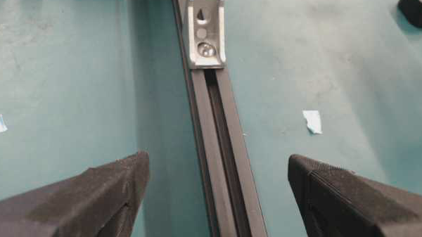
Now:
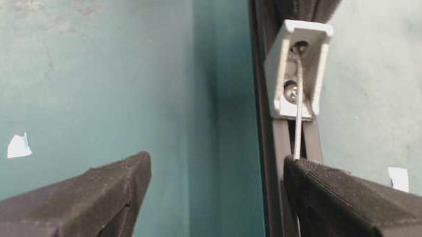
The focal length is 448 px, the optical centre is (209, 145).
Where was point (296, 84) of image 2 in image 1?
[207, 43]
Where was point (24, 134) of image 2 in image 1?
[0, 116]
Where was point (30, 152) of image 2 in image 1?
[6, 129]
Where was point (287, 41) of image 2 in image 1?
[191, 7]
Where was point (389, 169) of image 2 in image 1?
[304, 111]
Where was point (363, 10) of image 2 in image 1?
[273, 3]
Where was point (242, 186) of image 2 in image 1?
[181, 134]
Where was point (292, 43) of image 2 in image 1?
[196, 11]
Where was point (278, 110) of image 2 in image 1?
[194, 62]
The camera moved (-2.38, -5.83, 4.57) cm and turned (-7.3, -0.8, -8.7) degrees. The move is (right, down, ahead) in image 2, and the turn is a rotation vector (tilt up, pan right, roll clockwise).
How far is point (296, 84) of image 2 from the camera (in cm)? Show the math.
In image 1: (207, 43)
Lens distortion: small
Corrected for the turn = (207, 43) rotated by (7.3, 0.8, 8.7) degrees = (234, -18)
Parallax in y = -18 - 84 = -102 px
Pixels from centre = -18 - 145 = -163 px
Depth = (focal length · move down - pixels from centre · move ahead) / parallax = (448 · (-5.83) - (-163) · 4.57) / (-102) = (-2611.84 - (-744.91)) / (-102) = -1866.93 / (-102) = 18.3 cm
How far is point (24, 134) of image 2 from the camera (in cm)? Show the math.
In image 1: (0, 116)
Lens distortion: small
Corrected for the turn = (0, 116) rotated by (7.3, 0.8, 8.7) degrees = (14, 27)
Parallax in y = 27 - 134 = -107 px
Pixels from centre = 27 - 145 = -118 px
Depth = (focal length · move down - pixels from centre · move ahead) / parallax = (448 · (-5.83) - (-118) · 4.57) / (-107) = (-2611.84 - (-539.26)) / (-107) = -2072.58 / (-107) = 19.4 cm
